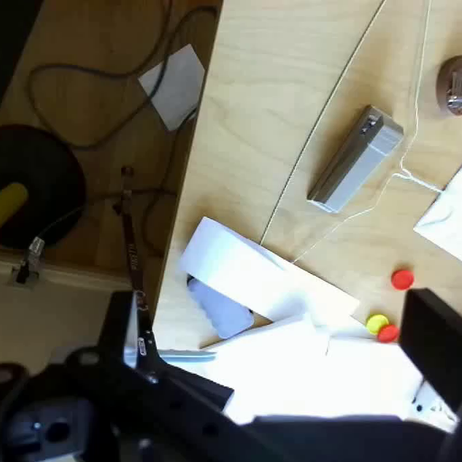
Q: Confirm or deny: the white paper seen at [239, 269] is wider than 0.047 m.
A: Yes.
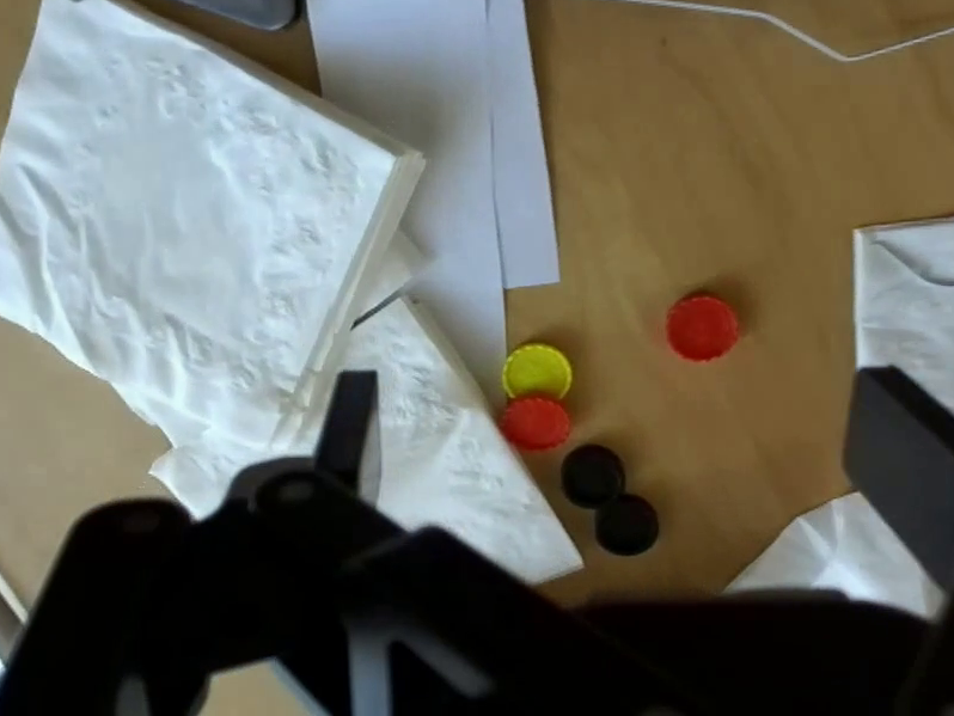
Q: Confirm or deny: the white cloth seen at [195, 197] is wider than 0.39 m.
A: No.
